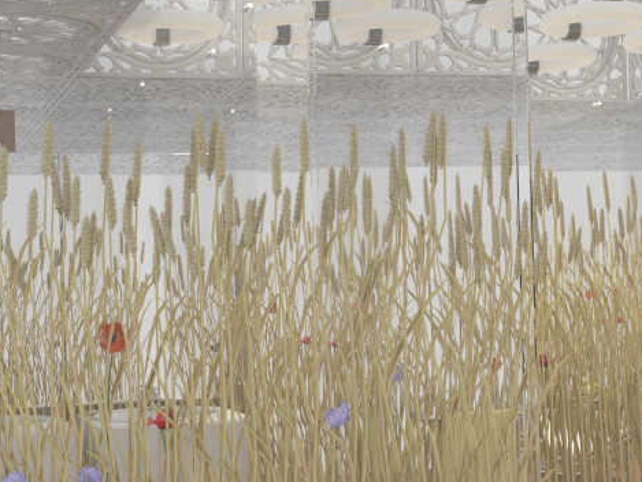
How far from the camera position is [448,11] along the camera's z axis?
3.03 m

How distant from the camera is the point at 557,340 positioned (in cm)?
452

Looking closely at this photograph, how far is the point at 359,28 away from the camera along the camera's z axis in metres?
2.94

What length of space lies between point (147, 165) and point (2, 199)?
13.3 inches

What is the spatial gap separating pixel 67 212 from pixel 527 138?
117 cm

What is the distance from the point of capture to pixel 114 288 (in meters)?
2.70

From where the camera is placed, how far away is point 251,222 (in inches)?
111

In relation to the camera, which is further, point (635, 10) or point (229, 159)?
point (635, 10)

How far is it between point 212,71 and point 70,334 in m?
0.69

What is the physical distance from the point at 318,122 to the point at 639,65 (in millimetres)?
2194

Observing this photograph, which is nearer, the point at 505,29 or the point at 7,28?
the point at 7,28

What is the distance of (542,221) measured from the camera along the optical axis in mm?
4522

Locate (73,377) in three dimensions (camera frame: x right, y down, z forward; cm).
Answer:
(-55, 30, 266)

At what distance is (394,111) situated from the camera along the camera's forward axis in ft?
9.72

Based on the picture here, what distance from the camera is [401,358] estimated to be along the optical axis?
9.65ft

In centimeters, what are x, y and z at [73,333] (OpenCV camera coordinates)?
(-55, 21, 267)

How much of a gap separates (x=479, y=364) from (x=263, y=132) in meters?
0.78

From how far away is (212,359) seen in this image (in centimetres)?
278

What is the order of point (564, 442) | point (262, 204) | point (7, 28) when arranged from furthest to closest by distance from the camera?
point (564, 442) > point (262, 204) > point (7, 28)

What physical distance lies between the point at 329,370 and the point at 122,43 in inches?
35.4

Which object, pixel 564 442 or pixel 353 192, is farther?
pixel 564 442

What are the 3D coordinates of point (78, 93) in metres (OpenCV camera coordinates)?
(-0.54, -0.33, 2.70)

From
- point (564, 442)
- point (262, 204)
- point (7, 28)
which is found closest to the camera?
point (7, 28)
